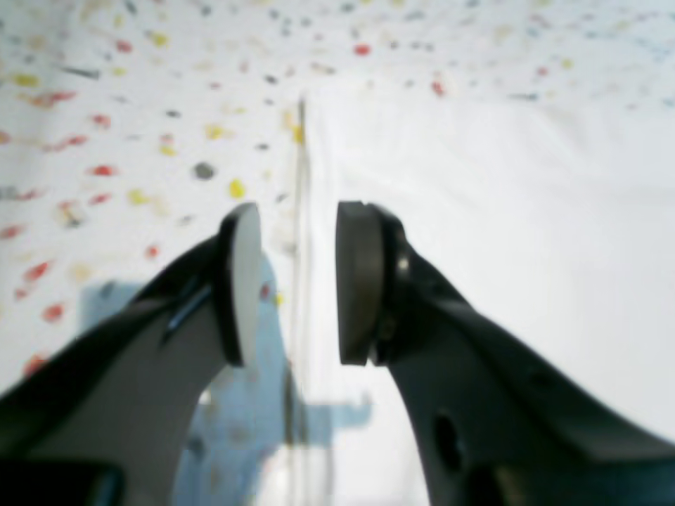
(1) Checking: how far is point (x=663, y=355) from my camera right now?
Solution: 220 mm.
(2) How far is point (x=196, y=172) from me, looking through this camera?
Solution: 224 mm.
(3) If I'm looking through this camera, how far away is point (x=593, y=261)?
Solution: 239 mm.
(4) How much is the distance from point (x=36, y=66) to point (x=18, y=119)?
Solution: 45 mm.
